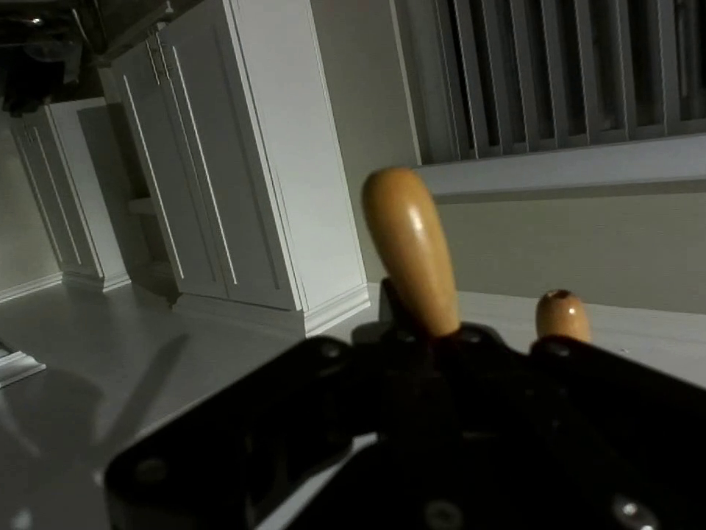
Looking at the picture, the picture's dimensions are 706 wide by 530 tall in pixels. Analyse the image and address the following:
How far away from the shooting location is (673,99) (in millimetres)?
1230

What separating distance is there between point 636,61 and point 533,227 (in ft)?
1.525

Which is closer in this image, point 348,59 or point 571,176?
point 571,176

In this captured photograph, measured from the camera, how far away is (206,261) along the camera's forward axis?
2202 mm

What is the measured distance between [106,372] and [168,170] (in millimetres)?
849

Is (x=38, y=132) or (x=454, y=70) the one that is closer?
(x=454, y=70)

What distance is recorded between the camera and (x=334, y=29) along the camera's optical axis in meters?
1.798

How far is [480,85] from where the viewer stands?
1.528 m

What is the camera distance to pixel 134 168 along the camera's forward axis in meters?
3.246

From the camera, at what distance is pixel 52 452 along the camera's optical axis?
1379mm

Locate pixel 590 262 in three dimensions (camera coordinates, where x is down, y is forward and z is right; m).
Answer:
(-0.007, 1.460, 0.616)

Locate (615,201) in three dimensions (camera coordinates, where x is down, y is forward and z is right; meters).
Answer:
(-0.155, 1.366, 0.636)

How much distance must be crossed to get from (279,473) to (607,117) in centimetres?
142.7

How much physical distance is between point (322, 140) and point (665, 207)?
1.057 m

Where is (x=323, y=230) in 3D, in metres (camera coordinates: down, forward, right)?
(-0.120, 1.891, -0.107)

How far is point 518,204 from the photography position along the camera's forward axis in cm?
154.3

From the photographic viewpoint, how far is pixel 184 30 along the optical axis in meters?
1.781

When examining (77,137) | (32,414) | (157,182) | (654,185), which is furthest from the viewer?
(77,137)

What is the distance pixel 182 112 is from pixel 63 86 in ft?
5.267

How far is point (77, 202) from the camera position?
10.178ft

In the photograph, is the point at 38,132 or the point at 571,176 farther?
the point at 38,132

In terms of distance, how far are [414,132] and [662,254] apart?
0.766 metres

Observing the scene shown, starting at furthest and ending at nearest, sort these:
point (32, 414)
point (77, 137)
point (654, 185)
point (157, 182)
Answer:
point (77, 137) → point (157, 182) → point (32, 414) → point (654, 185)
